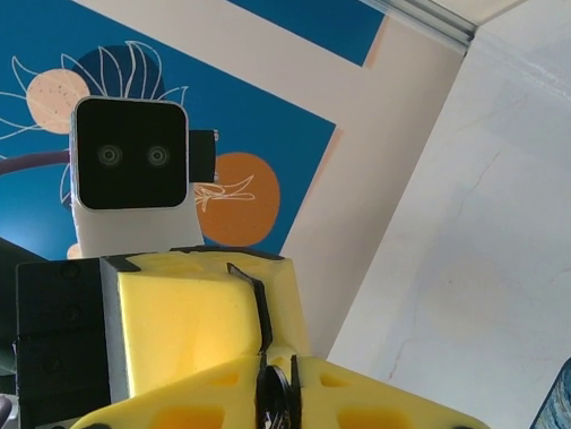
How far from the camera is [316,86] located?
76.9cm

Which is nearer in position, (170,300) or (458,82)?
(170,300)

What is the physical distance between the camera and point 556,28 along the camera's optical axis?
0.50 meters

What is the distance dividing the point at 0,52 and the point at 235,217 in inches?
18.34

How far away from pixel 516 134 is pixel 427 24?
365 millimetres

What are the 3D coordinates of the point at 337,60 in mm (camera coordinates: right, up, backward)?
(89, 265, -770)

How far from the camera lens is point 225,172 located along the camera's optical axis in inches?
29.87

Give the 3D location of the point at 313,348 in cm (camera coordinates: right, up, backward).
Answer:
(5.1, -24.1, -80.3)

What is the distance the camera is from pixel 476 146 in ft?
1.85

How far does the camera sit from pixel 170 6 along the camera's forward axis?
727 millimetres

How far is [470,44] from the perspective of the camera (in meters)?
0.71

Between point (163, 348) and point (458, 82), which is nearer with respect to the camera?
point (163, 348)

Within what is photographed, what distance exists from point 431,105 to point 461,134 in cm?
20.5

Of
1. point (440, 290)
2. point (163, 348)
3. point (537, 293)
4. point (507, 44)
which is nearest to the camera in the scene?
point (163, 348)

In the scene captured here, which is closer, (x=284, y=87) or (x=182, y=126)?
(x=182, y=126)

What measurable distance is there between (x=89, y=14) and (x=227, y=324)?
0.77 meters

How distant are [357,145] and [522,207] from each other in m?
0.39

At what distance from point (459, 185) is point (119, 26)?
58.3cm

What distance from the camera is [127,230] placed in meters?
0.17

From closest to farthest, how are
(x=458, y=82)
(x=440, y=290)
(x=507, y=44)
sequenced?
(x=440, y=290), (x=507, y=44), (x=458, y=82)

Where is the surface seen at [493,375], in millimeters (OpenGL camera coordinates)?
(176, -136, -377)

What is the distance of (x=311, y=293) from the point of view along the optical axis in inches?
31.36

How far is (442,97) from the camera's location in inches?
31.52
